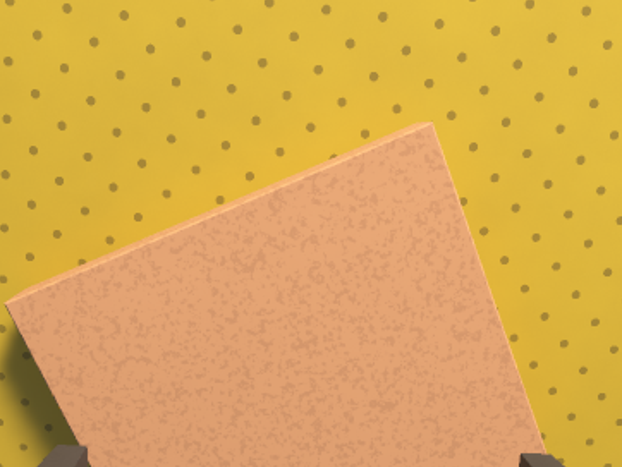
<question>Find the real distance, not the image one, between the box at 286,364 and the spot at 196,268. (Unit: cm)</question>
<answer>5.2 cm</answer>
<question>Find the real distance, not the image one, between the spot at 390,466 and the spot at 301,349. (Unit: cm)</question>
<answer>6.3 cm</answer>
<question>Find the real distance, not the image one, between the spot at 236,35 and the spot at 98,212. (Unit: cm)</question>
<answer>9.0 cm</answer>
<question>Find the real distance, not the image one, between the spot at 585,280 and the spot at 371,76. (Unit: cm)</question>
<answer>12.5 cm</answer>
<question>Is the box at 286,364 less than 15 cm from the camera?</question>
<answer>No</answer>
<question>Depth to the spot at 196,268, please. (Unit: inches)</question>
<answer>9.9 in</answer>
